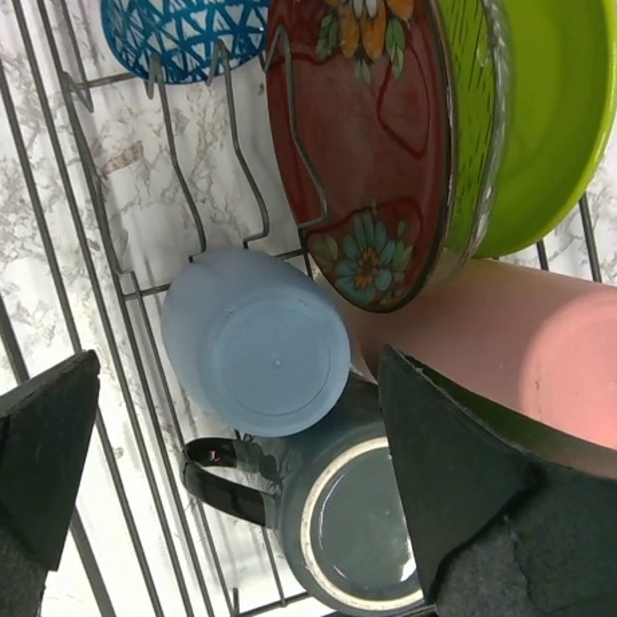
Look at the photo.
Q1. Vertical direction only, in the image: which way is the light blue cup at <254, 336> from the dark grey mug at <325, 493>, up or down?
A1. up

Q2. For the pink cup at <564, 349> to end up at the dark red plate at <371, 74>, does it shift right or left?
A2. left

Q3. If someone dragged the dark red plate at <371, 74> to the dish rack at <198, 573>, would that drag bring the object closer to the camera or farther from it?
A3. farther

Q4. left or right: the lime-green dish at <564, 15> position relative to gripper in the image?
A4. right

